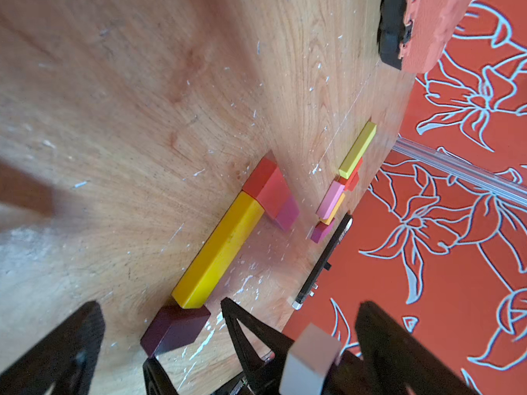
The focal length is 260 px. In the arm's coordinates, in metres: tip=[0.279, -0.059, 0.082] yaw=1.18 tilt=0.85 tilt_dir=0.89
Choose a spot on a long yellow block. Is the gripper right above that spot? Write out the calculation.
Long yellow block: pixel (197, 284)
Where the gripper would land: (131, 216)
Gap right in the image ≈ 0.024 m
Gap up in the image ≈ -0.082 m
Image right, in the arm's axes = (cos(yaw), sin(yaw)) = (cos(1.18), sin(1.18)) = (0.381, 0.925)
Image up, in the arm's axes = (-sin(yaw), cos(yaw)) = (-0.925, 0.381)
Move = gap right × image right + gap up × image up = 0.024 × (0.381, 0.925) + (-0.082) × (-0.925, 0.381) = (0.085, -0.009) m
Goal = tip + move = (0.279, -0.059) + (0.085, -0.009) = (0.364, -0.068) m
Distance to move = √(0.085² + (-0.009)²) = 0.085 m
Lined up (within 0.02 m)? 0.085 ≥ 0.02, so no
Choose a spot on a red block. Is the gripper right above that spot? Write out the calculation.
Red block: pixel (266, 186)
Where the gripper would land: (131, 216)
Gap right in the image ≈ 0.097 m
Gap up in the image ≈ -0.038 m, after correcting for the viewing angle (in raw pixels, the point is above the landing spot)
Image right, in the arm's axes = (cos(yaw), sin(yaw)) = (cos(1.18), sin(1.18)) = (0.381, 0.925)
Image up, in the arm's axes = (-sin(yaw), cos(yaw)) = (-0.925, 0.381)
Move = gap right × image right + gap up × image up = 0.097 × (0.381, 0.925) + (-0.038) × (-0.925, 0.381) = (0.072, 0.075) m
Goal = tip + move = (0.279, -0.059) + (0.072, 0.075) = (0.351, 0.016) m
Distance to move = √(0.072² + 0.075²) = 0.104 m
Lined up (within 0.02 m)? 0.104 ≥ 0.02, so no
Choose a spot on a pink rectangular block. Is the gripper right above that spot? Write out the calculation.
Pink rectangular block: pixel (336, 189)
Where the gripper would land: (131, 216)
Gap right in the image ≈ 0.305 m
Gap up in the image ≈ -0.188 m, after correcting for the viewing angle (in raw pixels, the point is above the landing spot)
Image right, in the arm's axes = (cos(yaw), sin(yaw)) = (cos(1.18), sin(1.18)) = (0.381, 0.925)
Image up, in the arm's axes = (-sin(yaw), cos(yaw)) = (-0.925, 0.381)
Move = gap right × image right + gap up × image up = 0.305 × (0.381, 0.925) + (-0.188) × (-0.925, 0.381) = (0.290, 0.210) m
Goal = tip + move = (0.279, -0.059) + (0.290, 0.210) = (0.569, 0.151) m
Distance to move = √(0.290² + 0.210²) = 0.358 m
Lined up (within 0.02 m)? 0.358 ≥ 0.02, so no
